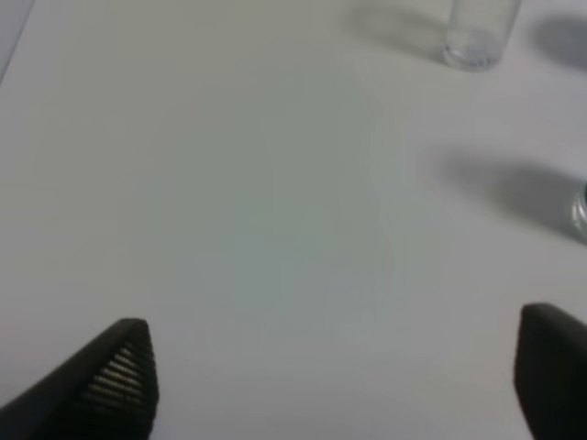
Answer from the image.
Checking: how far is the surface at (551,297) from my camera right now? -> 37.2 cm
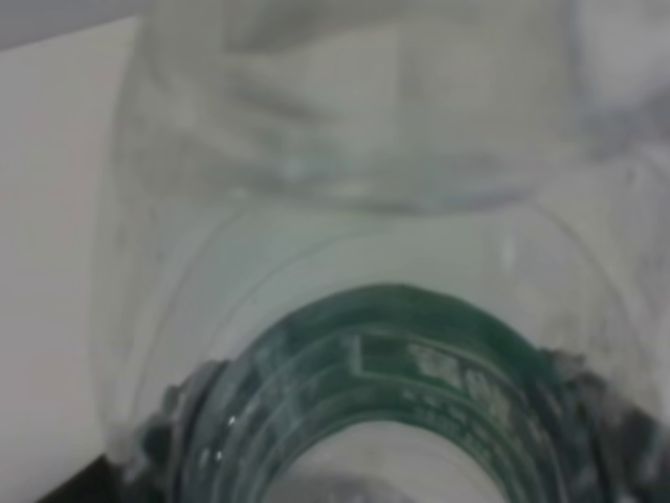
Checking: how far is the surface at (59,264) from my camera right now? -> 19.9 cm
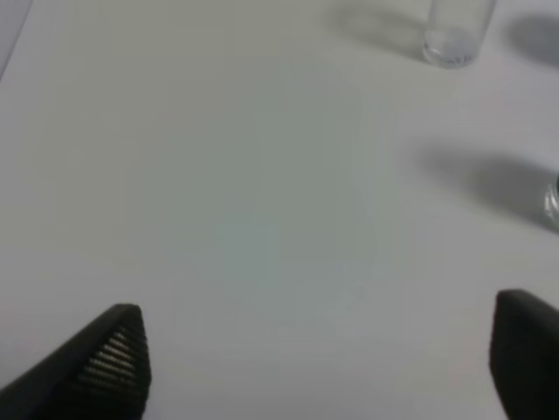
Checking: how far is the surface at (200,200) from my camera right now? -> 43.6 cm
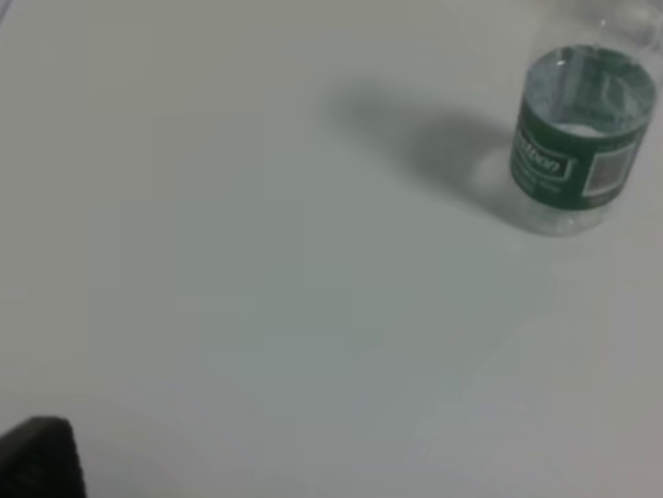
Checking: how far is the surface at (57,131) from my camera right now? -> 50.1 cm
